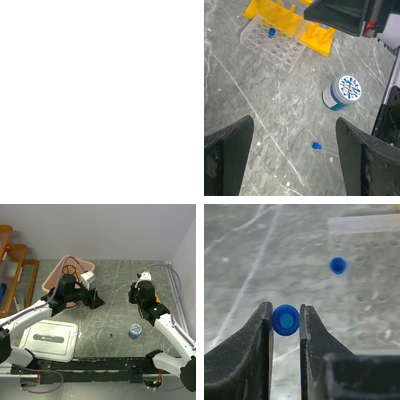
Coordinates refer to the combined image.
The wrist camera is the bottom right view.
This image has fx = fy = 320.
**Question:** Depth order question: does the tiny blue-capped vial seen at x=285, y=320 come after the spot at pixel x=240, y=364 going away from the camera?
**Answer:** yes

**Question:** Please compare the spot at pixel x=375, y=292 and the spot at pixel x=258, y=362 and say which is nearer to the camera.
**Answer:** spot at pixel x=258, y=362

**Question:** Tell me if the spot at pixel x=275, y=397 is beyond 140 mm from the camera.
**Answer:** yes

